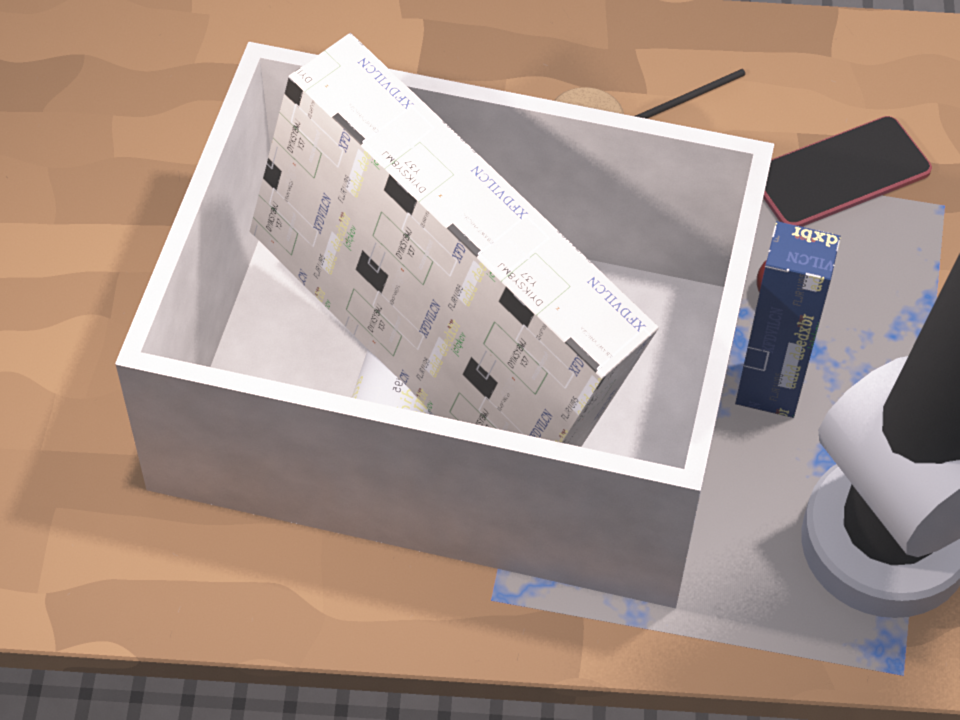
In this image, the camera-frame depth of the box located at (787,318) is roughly five feet.
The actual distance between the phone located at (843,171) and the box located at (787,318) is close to one foot.
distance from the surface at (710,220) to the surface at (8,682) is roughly four feet
